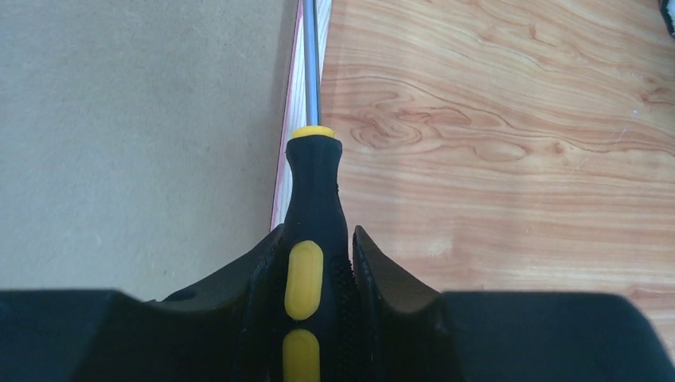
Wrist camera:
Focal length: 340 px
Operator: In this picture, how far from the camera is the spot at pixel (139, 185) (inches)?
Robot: The estimated depth of the spot at pixel (139, 185) from the camera is 6.2 in.
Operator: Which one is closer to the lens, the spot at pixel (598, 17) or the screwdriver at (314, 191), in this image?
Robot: Of the spot at pixel (598, 17) and the screwdriver at (314, 191), the camera is closer to the screwdriver at (314, 191).
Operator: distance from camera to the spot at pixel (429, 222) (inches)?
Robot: The camera is separated from the spot at pixel (429, 222) by 8.6 in.
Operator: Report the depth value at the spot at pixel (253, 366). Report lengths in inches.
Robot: Seen from the camera, the spot at pixel (253, 366) lies at a depth of 3.1 in.
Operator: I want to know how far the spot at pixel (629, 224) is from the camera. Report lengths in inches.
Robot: The spot at pixel (629, 224) has a depth from the camera of 11.0 in.
